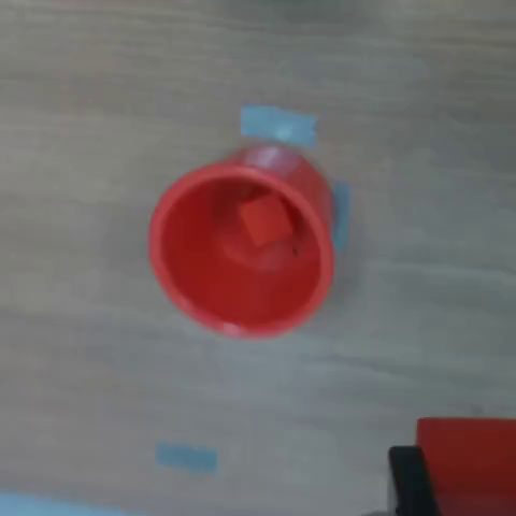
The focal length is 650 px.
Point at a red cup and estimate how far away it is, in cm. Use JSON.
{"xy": [238, 248], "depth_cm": 40.2}
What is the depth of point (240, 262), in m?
0.40
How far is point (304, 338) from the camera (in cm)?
43.4
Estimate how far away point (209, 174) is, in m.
0.31
